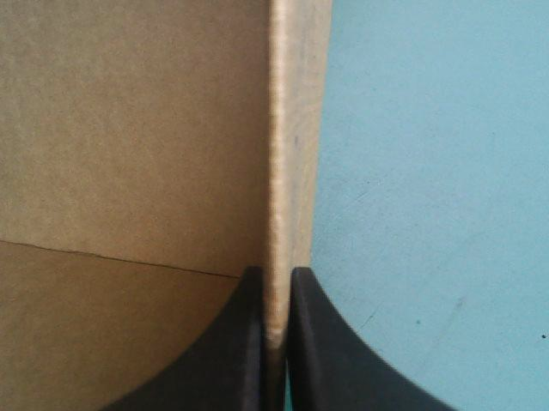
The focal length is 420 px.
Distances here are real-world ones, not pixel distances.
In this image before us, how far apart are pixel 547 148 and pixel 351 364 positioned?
14.66 inches

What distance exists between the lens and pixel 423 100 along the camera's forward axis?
36.4 centimetres

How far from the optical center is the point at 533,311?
35.0 cm

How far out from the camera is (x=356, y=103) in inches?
14.20

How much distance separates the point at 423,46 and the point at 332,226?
0.178 meters

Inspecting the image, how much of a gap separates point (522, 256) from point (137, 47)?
1.098 feet

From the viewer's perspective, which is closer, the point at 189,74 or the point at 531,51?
the point at 189,74

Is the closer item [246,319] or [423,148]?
[246,319]

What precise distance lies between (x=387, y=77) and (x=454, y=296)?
19.0cm

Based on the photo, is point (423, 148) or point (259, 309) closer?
point (259, 309)

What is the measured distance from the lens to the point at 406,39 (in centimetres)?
36.9

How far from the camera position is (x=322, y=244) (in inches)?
13.64

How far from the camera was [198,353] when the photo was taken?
0.254 ft

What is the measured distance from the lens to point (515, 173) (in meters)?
0.362

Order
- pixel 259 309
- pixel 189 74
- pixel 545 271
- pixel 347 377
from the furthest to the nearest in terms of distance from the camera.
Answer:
pixel 545 271 > pixel 189 74 > pixel 259 309 > pixel 347 377

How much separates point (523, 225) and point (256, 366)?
0.352 m

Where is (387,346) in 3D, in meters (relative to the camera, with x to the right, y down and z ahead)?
(0.089, 0.110, 0.340)

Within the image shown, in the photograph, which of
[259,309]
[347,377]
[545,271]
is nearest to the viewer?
[347,377]

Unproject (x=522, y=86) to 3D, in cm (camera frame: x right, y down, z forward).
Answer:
(21.7, -10.4, 37.0)

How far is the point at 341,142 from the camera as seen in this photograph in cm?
35.7

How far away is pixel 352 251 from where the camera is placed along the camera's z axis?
0.347 meters

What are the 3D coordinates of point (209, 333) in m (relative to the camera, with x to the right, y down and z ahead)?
(-0.013, 0.025, 0.085)

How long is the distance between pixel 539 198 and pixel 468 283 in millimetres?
96
